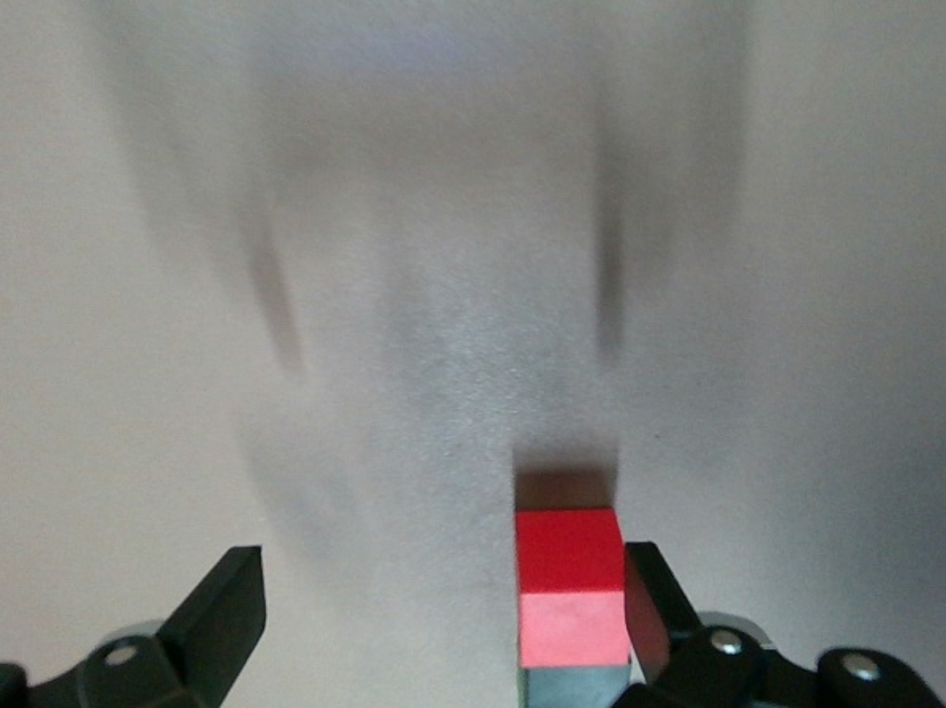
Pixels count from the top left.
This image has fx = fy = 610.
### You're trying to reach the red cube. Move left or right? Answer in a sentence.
For alignment with the red cube, the direction of travel is right.

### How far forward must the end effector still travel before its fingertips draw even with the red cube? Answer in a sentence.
Along the gripper's pointing direction, the red cube lies ahead of the fingertips by 1.1 in.

